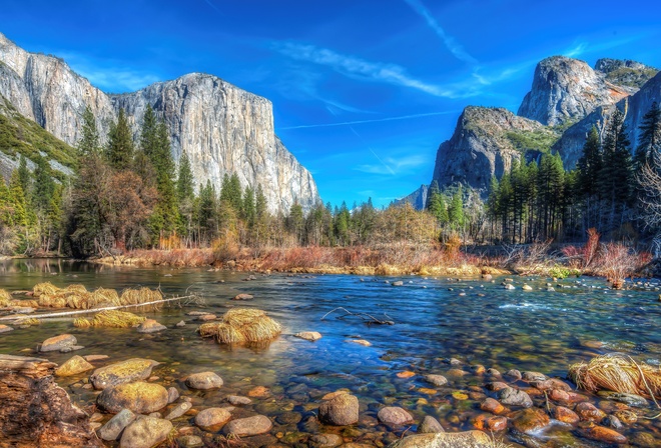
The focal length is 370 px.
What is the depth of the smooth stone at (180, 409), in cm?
478.9
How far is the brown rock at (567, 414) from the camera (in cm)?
478.5
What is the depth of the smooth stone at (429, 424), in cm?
429.5
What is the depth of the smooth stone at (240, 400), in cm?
516.0
